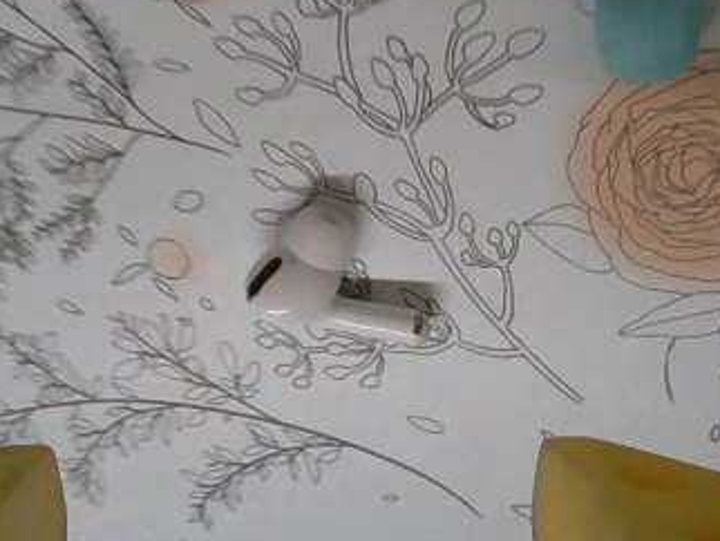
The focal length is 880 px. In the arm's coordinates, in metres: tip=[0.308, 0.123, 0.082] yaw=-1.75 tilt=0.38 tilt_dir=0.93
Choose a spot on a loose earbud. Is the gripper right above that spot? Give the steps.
Loose earbud: at (323, 262)
Going straight down, the gripper lands at: (422, 250)
Error right in the image: about -0.015 m
Error up in the image: about 0.000 m
Image right, in the arm's axes = (cos(yaw), sin(yaw)) = (cos(-1.75), sin(-1.75)) = (-0.178, -0.984)
Image up, in the arm's axes = (-sin(yaw), cos(yaw)) = (0.984, -0.178)
Move = error right * image right + error up * image up = -0.015 * (-0.178, -0.984) + 0.000 * (0.984, -0.178) = (0.003, 0.015) m
Goal = tip + move = (0.308, 0.123) + (0.003, 0.015) = (0.311, 0.138) m
Distance to move = sqrt(0.003^2 + 0.015^2) = 0.015 m
Lined up (within 0.02 m)? 0.015 < 0.02, so yes
